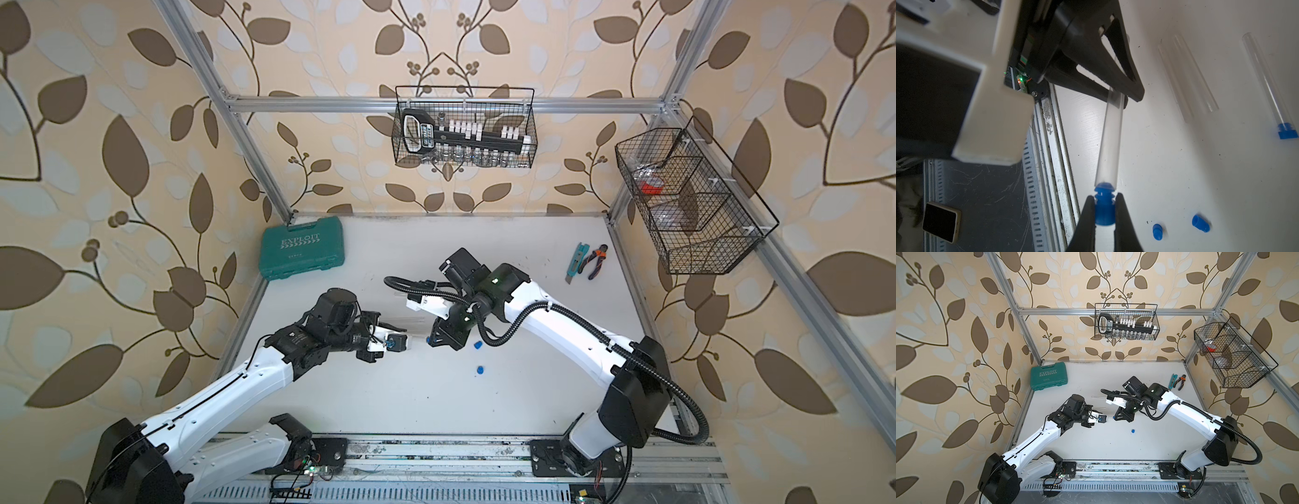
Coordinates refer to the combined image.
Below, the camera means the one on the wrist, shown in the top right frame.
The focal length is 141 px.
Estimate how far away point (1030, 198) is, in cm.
33.6
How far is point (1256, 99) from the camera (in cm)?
21.7
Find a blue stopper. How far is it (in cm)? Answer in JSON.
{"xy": [1105, 212], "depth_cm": 8.3}
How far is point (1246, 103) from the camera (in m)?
0.220
